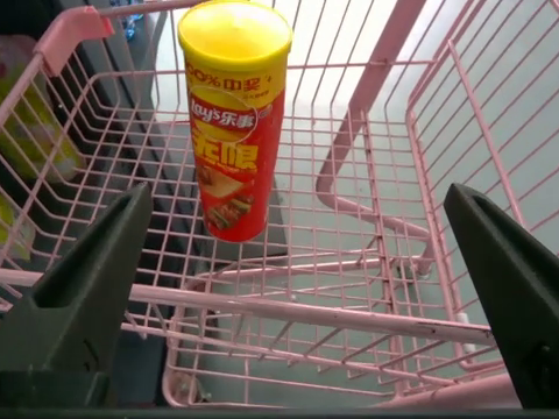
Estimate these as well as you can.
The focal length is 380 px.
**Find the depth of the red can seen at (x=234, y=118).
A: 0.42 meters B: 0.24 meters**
B

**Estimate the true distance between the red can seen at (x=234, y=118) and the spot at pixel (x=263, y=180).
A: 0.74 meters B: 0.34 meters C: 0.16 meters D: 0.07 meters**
D

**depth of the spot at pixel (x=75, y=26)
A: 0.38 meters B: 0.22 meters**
A

